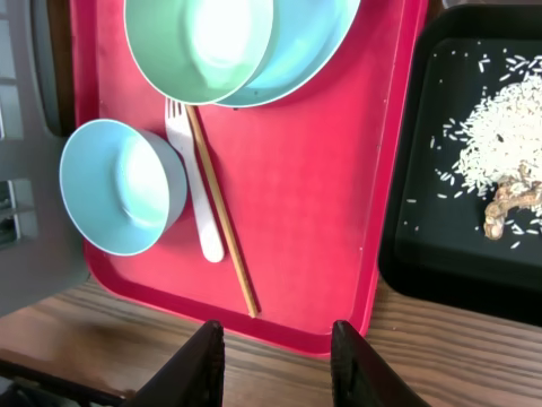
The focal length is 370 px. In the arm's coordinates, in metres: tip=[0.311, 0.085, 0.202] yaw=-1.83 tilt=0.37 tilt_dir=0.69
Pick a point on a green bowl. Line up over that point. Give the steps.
Green bowl: pixel (198, 40)
Where the gripper would land: (358, 193)
Gap right in the image ~ -0.136 m
Gap up in the image ~ 0.121 m
Image right, in the arm's axes = (cos(yaw), sin(yaw)) = (cos(-1.83), sin(-1.83)) = (-0.256, -0.967)
Image up, in the arm's axes = (-sin(yaw), cos(yaw)) = (0.967, -0.256)
Move = gap right * image right + gap up * image up = -0.136 * (-0.256, -0.967) + 0.121 * (0.967, -0.256) = (0.152, 0.101) m
Goal = tip + move = (0.311, 0.085) + (0.152, 0.101) = (0.463, 0.186) m
Distance to move = sqrt(0.152**2 + 0.101**2) = 0.182 m
Lined up to begin with (within 0.02 m)? 0.182 >= 0.02, so no
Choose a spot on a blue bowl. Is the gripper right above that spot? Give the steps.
Blue bowl: pixel (123, 180)
Where the gripper would land: (358, 193)
Gap right in the image ~ -0.228 m
Gap up in the image ~ -0.002 m
Image right, in the arm's axes = (cos(yaw), sin(yaw)) = (cos(-1.83), sin(-1.83)) = (-0.256, -0.967)
Image up, in the arm's axes = (-sin(yaw), cos(yaw)) = (0.967, -0.256)
Move = gap right * image right + gap up * image up = -0.228 * (-0.256, -0.967) + (-0.002) * (0.967, -0.256) = (0.056, 0.221) m
Goal = tip + move = (0.311, 0.085) + (0.056, 0.221) = (0.367, 0.306) m
Distance to move = sqrt(0.056**2 + 0.221**2) = 0.228 m
Lined up (within 0.02 m)? 0.228 >= 0.02, so no
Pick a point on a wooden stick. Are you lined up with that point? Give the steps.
Wooden stick: pixel (198, 133)
Where the gripper would land: (358, 193)
Gap right in the image ~ -0.139 m
Gap up in the image ~ 0.044 m
Image right, in the arm's axes = (cos(yaw), sin(yaw)) = (cos(-1.83), sin(-1.83)) = (-0.256, -0.967)
Image up, in the arm's axes = (-sin(yaw), cos(yaw)) = (0.967, -0.256)
Move = gap right * image right + gap up * image up = -0.139 * (-0.256, -0.967) + 0.044 * (0.967, -0.256) = (0.078, 0.123) m
Goal = tip + move = (0.311, 0.085) + (0.078, 0.123) = (0.389, 0.208) m
Distance to move = sqrt(0.078**2 + 0.123**2) = 0.146 m
Lined up (within 0.02 m)? 0.146 >= 0.02, so no
